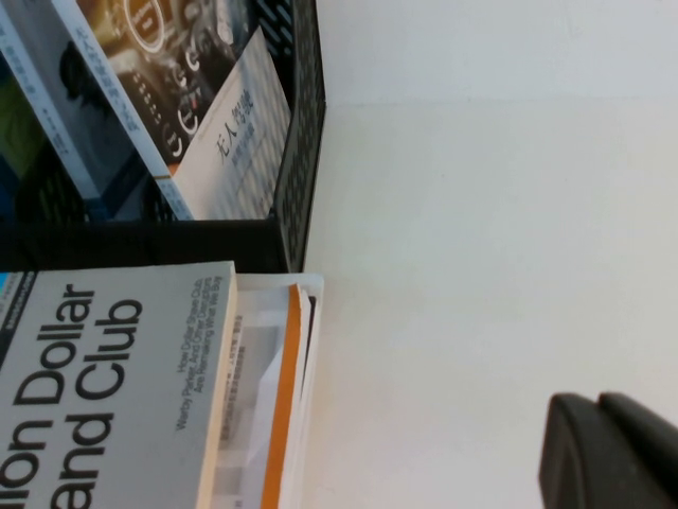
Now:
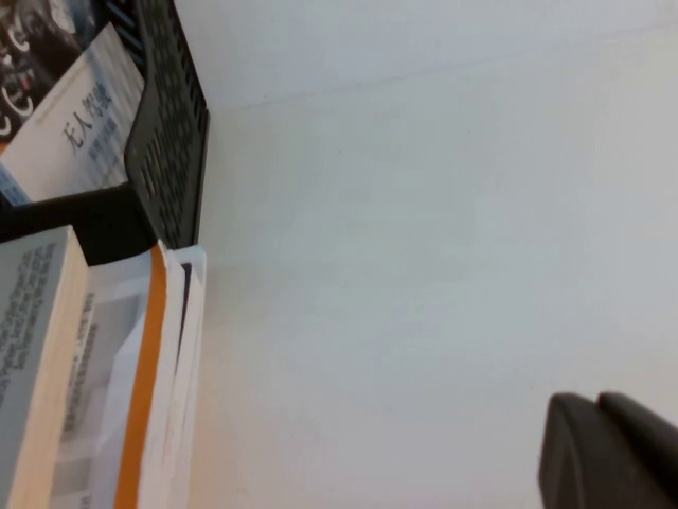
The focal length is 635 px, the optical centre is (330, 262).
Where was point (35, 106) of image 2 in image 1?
[199, 123]
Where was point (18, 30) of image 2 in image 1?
[192, 50]
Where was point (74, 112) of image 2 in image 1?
[225, 123]
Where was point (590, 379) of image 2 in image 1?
hidden
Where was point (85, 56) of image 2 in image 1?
[238, 66]
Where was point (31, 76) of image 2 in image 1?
[198, 95]
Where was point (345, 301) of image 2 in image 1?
[430, 334]
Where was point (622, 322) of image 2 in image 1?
[666, 410]
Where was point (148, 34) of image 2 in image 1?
[299, 60]
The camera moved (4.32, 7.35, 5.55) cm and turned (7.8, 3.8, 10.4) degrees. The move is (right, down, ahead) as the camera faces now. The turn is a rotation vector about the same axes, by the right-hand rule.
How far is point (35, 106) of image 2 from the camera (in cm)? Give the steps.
Match in image 1: (199, 123)
Lens distortion: small
Corrected for the turn = (199, 123) rotated by (-7.8, -3.8, -10.4) degrees = (142, 239)
Parallax in y = 239 - 106 = 133 px
Pixels from centre = 239 - 262 = -23 px
Depth = (focal length * move down - pixels from centre * move ahead) / parallax = (635 * 7.35 - (-23) * 5.55) / 133 = (4667.25 - (-127.65)) / 133 = 4794.9 / 133 = 36.1 cm
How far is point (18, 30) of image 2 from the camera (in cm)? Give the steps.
Match in image 1: (192, 50)
Lens distortion: small
Corrected for the turn = (192, 50) rotated by (-7.8, -3.8, -10.4) degrees = (125, 170)
Parallax in y = 170 - 30 = 140 px
Pixels from centre = 170 - 262 = -92 px
Depth = (focal length * move down - pixels from centre * move ahead) / parallax = (635 * 7.35 - (-92) * 5.55) / 140 = (4667.25 - (-510.6)) / 140 = 5177.85 / 140 = 37.0 cm
